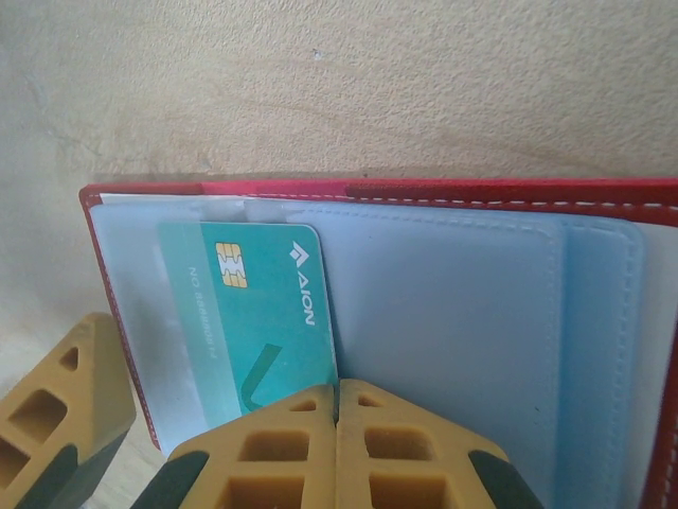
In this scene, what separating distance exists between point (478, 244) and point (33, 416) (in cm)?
11.9

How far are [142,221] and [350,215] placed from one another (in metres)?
0.066

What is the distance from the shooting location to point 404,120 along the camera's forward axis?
0.073 metres

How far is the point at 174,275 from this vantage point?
11.5 centimetres

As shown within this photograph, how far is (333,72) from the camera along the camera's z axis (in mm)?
78

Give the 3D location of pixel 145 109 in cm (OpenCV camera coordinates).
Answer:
(-5.1, -3.8, 11.2)

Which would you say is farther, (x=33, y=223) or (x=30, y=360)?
(x=30, y=360)

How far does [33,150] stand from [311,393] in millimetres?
148

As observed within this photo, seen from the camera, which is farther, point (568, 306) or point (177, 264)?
point (177, 264)

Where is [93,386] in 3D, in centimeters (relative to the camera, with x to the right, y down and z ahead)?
(-6.6, 3.7, 11.3)

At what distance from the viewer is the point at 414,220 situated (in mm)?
75

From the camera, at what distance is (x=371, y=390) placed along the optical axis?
3.35 inches

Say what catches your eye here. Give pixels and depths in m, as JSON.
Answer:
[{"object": "card holder", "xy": [446, 308], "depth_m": 0.077}]

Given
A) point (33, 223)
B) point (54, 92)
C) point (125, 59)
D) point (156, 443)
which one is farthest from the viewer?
point (33, 223)

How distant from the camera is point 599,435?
7.0 centimetres

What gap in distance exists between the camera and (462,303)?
0.075m

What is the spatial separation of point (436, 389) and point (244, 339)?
5.0cm

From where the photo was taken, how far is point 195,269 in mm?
109
